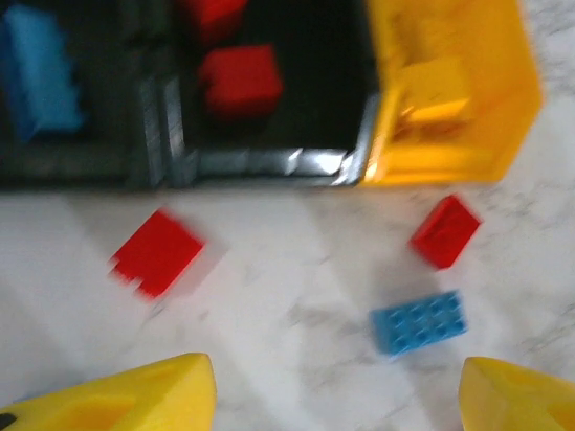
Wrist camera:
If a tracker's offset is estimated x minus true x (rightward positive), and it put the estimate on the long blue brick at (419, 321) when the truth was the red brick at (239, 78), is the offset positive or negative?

positive

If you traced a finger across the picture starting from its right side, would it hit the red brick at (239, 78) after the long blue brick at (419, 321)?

yes

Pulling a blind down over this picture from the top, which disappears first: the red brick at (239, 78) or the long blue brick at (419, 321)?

the red brick

